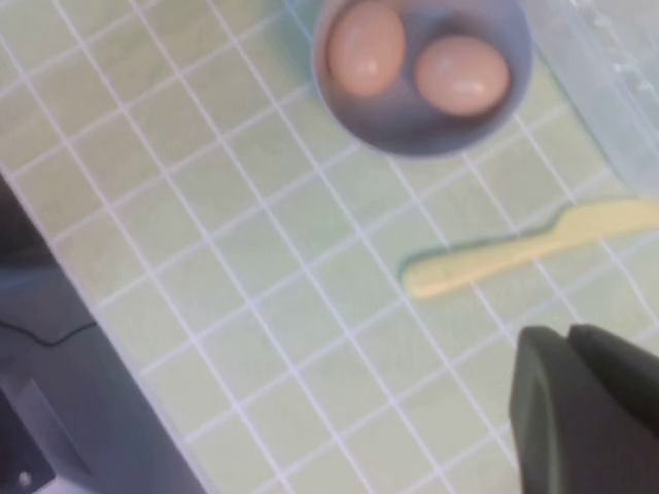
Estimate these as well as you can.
Can you tell if point (382, 474) is closer to the camera than point (582, 352)?
a) Yes b) No
b
I'd like to know the distance between point (486, 19) and point (256, 129).
a) 10.1cm b) 35.0cm c) 23.1cm d) 15.3cm
d
Estimate how far from the lens point (486, 19) is.
a) 37.6cm b) 22.3cm c) 13.3cm
a
In this picture, how far from the camera is point (256, 129)?
a) 7.9cm b) 38.5cm c) 22.7cm d) 13.4cm
b
From where this photo was taken, how far away is point (231, 241)?
a) 37.9cm b) 24.8cm
a
Distance between point (382, 474) and point (563, 196) please
a) 33.5cm b) 7.1cm c) 20.0cm d) 11.9cm
c
How far away from the viewer does point (563, 196) sit?
a) 135.2cm b) 20.2cm c) 71.8cm d) 38.1cm
d
